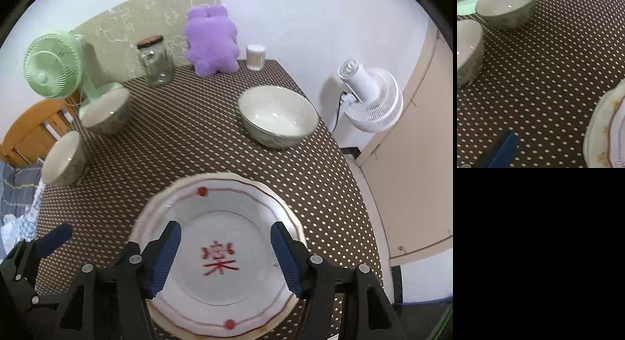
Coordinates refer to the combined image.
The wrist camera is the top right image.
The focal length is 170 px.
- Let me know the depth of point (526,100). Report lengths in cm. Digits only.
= 23.8
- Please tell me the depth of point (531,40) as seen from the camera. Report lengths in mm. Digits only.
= 299
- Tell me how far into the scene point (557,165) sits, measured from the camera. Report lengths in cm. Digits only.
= 18.7
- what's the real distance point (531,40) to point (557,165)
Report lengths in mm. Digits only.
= 214
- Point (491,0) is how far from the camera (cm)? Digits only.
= 30.4
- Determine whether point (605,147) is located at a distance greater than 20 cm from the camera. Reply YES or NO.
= NO.
